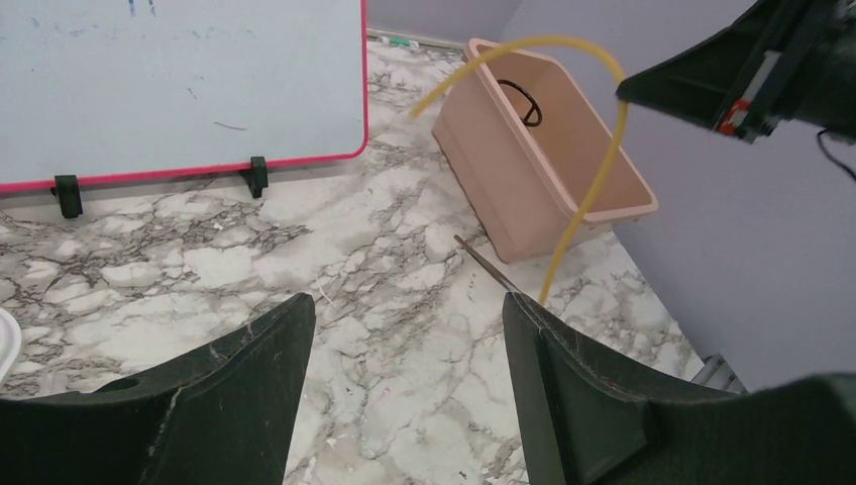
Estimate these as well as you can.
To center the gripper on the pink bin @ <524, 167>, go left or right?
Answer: right
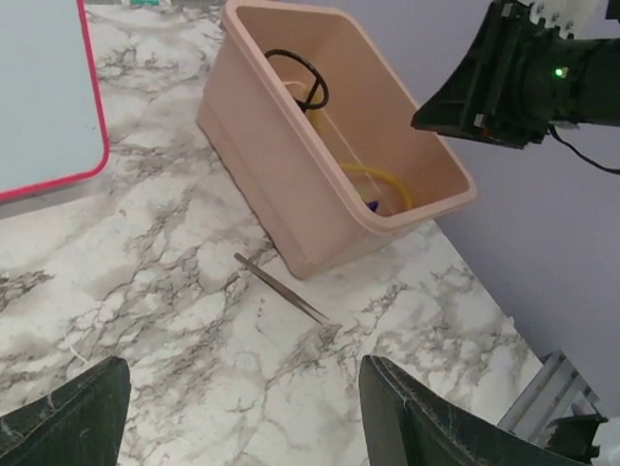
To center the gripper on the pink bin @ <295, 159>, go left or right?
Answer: right
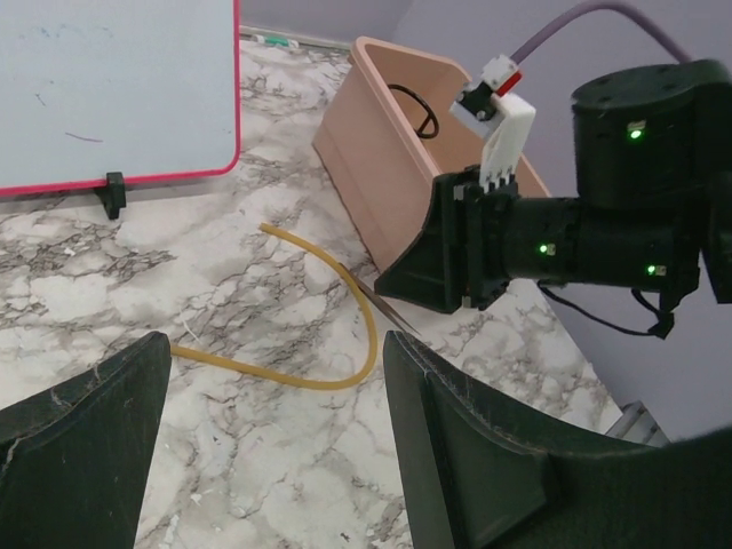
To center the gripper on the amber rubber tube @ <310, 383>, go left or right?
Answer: right
